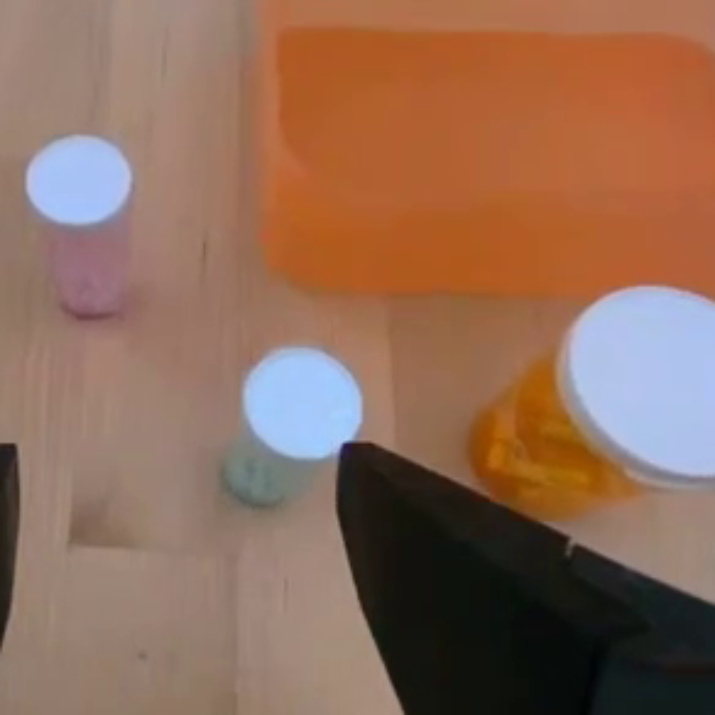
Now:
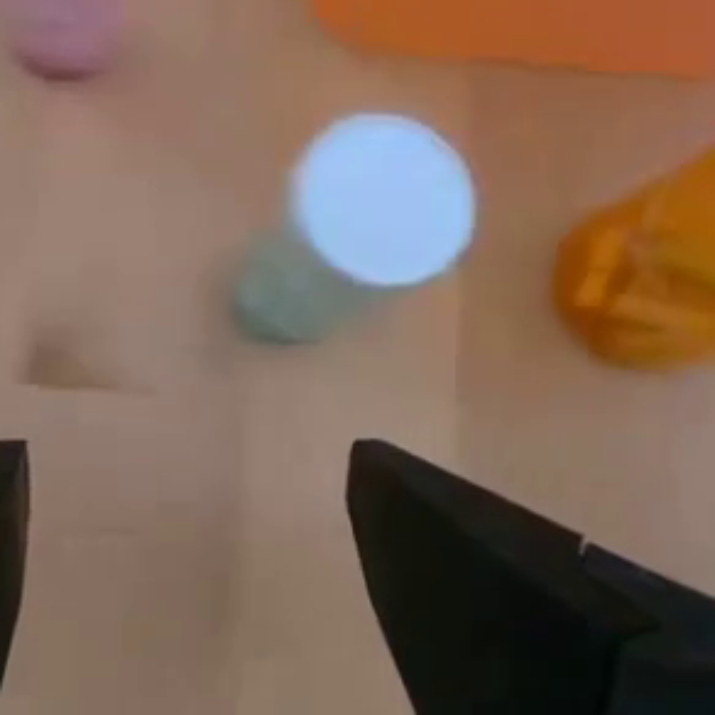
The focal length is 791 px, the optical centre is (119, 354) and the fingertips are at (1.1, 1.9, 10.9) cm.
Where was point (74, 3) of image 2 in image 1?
[99, 268]
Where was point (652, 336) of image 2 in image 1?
[540, 490]
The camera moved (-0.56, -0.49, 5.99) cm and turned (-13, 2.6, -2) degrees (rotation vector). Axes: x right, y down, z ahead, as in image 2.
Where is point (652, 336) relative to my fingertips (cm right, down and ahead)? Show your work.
Match in image 1: (540, 490)
Lens distortion: small
Corrected for the turn = (540, 490) rotated by (13, -2.6, 2) degrees = (487, 322)
Parallax in x = 487 - 652 = -165 px
Pixels from centre = 487 - 119 = 368 px
Depth = (focal length × move right - pixels from centre × move ahead) / parallax = (791 × (-0.56) - 368 × 5.99) / (-165) = (-442.96 - 2204.32) / (-165) = -2647.28 / (-165) = 16.0 cm
Right of the camera = (x - centre x) × depth / focal length = (652 - 119) × 16.0 / 791 = 10.8 cm
Down from the camera = (y - centre y) × depth / focal length = (336 - 354) × 16.0 / 791 = -0.4 cm
Offset = (right, down, depth) - fingertips = (10.8, -0.4, 16.0) - (1.1, 1.9, 10.9) = (9.7, -2.3, 5.1) cm
Is that point where the fingertips would close? no
